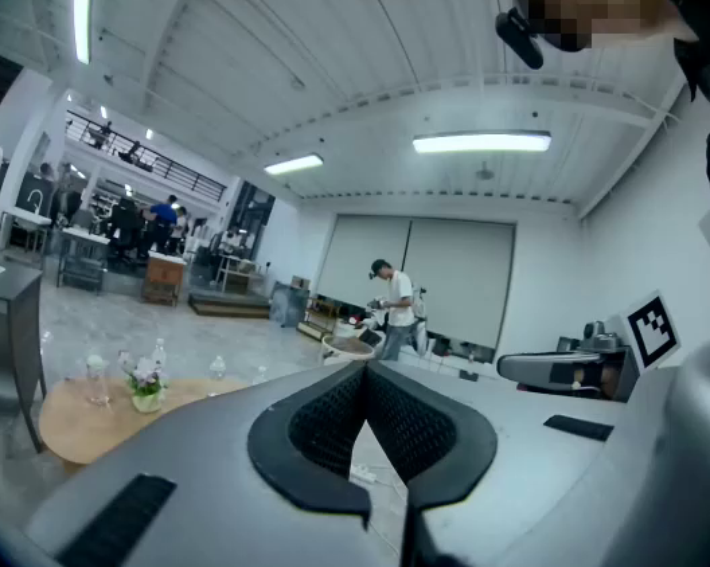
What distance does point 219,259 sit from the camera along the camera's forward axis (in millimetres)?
4162

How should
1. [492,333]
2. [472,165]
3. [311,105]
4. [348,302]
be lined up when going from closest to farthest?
[311,105] < [472,165] < [492,333] < [348,302]

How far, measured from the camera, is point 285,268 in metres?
4.803

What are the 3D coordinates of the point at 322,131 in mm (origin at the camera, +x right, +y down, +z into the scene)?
(-415, -1836, 2050)

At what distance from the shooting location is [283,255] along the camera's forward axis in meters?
4.912

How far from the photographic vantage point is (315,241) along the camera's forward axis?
4.450 meters

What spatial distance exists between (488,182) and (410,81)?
5.905 feet

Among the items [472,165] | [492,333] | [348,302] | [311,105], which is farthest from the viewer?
[348,302]

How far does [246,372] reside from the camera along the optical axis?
187.1 cm

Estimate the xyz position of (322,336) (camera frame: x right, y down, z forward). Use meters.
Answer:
(-0.580, 0.945, 3.566)

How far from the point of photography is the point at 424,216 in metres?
3.290

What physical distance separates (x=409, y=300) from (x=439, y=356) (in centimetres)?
132.9

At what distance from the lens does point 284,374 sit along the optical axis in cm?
211.4

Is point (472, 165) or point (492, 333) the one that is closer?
point (472, 165)

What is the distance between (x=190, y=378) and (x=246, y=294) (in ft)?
11.456

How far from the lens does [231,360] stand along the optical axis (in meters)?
1.994

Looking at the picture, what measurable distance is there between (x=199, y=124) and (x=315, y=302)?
379.8cm

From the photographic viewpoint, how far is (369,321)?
11.409 feet

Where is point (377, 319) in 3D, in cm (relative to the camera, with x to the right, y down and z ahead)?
(37.5, 61.0, 344.7)

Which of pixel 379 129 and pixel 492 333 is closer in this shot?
pixel 379 129

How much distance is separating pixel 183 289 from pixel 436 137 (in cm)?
452.8

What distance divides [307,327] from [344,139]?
3161mm

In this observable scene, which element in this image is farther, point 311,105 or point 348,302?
point 348,302
